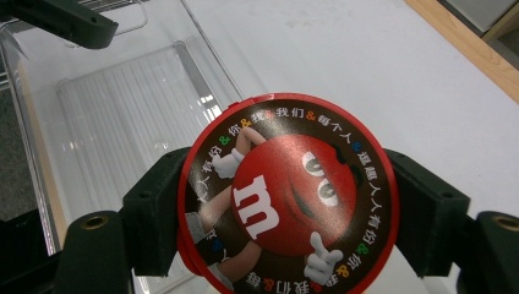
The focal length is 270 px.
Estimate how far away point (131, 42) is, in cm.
32.3
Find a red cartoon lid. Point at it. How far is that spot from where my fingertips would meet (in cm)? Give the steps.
Where the fingertips would meet: at (279, 167), depth: about 11.2 cm
Red cartoon lid: at (289, 195), depth: about 7.4 cm
Ahead = object depth - fingertip depth = 7.4 - 11.2 = -3.8 cm
Right of the fingertips: about 0.0 cm
Down from the fingertips: about 0.5 cm
Distance = sqrt(ahead^2 + right^2 + down^2) = sqrt((-3.8)^2 + 0.0^2 + 0.5^2) = 3.8 cm
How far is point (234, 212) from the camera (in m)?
0.074
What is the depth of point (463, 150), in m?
0.288
